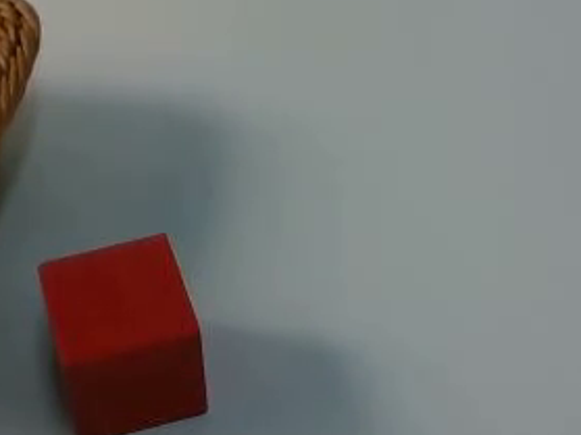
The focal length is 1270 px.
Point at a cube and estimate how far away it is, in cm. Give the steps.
Pixel: (123, 340)
Edges: (102, 249), (145, 427)
Span in the image = sqrt((145 - 102)^2 + (427 - 249)^2) = 183 px
True span: about 6.7 cm
Distance from the camera = focal length * true span / span in the image = 1270 * 6.7 / 183 = 46.5 cm
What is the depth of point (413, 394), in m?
0.48
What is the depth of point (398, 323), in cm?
49.9
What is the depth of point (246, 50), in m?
0.62
